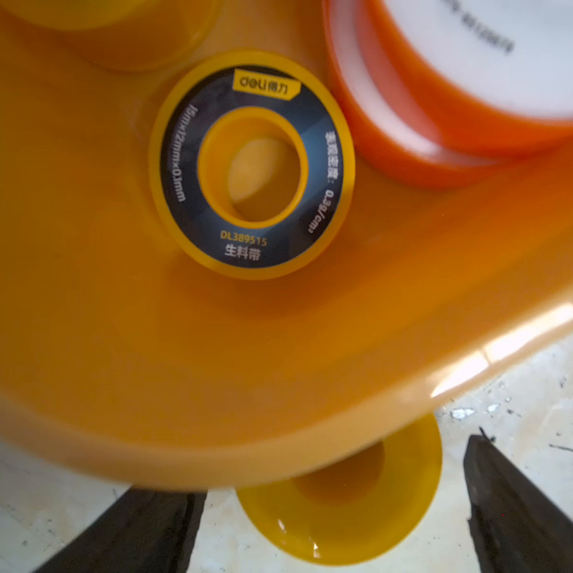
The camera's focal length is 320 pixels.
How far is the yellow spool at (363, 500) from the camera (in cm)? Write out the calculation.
Actual size ≈ 5.0 cm
Endpoints: (266, 538), (441, 470)
Apparent size = sqrt((441 - 266)^2 + (538 - 470)^2) = 188 px
Depth = focal length * actual size / apparent size = 320 * 5.0 / 188 = 8.5 cm
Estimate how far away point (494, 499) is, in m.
0.078
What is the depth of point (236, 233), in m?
0.083
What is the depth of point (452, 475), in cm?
11.2
